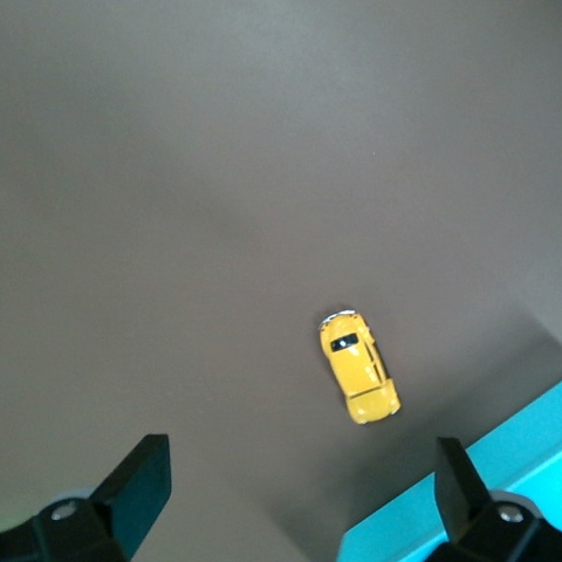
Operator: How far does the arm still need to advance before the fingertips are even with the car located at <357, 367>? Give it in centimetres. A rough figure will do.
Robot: Still 23cm.
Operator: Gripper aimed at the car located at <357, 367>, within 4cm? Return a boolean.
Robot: False
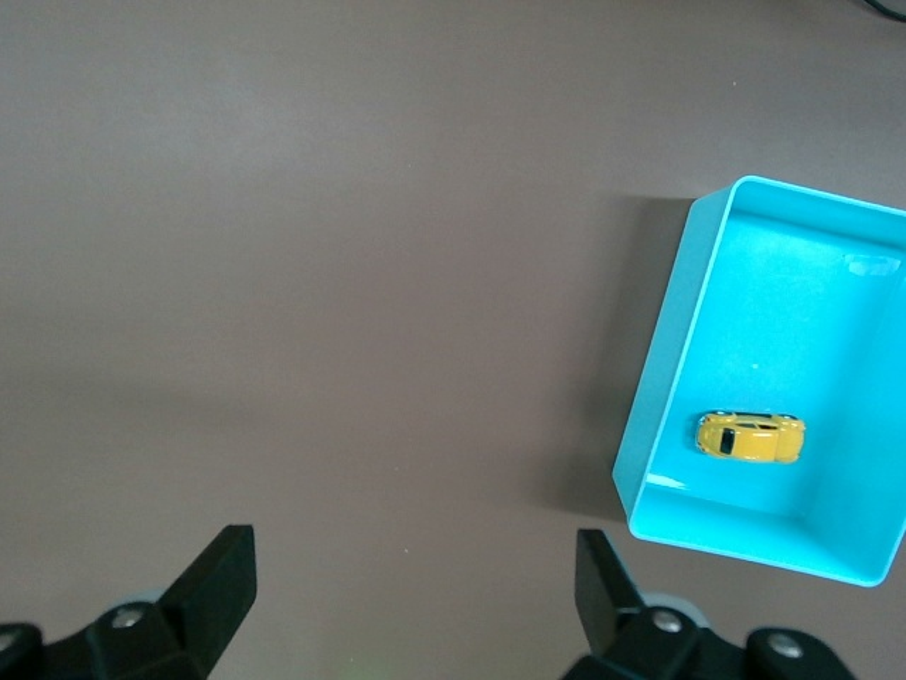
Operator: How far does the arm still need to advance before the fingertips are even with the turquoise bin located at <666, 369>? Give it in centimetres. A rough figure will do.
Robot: Still 31cm.
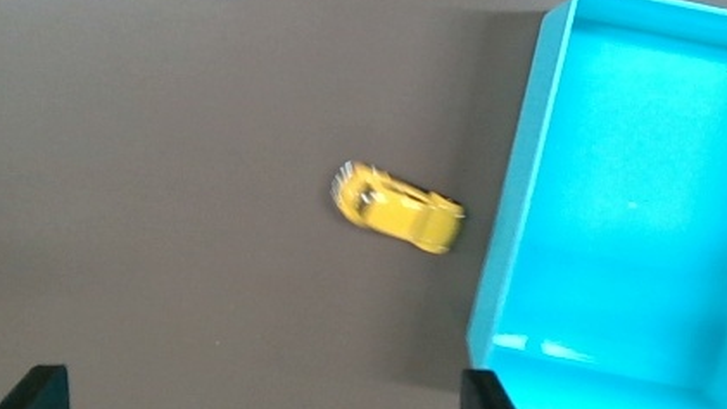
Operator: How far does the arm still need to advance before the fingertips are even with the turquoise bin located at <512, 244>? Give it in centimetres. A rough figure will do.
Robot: Still 30cm.
